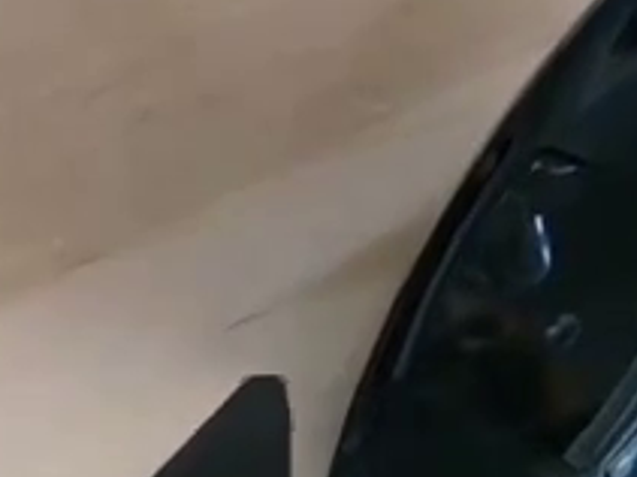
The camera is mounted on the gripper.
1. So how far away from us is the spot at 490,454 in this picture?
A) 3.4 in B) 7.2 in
A)
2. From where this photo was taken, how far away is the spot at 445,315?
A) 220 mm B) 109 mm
B)
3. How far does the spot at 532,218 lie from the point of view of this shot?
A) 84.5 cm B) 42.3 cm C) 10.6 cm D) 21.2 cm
C)
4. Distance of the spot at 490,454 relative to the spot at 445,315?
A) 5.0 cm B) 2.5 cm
B)
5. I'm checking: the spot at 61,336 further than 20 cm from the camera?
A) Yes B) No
B)
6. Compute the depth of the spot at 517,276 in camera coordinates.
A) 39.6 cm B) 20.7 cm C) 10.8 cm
C)
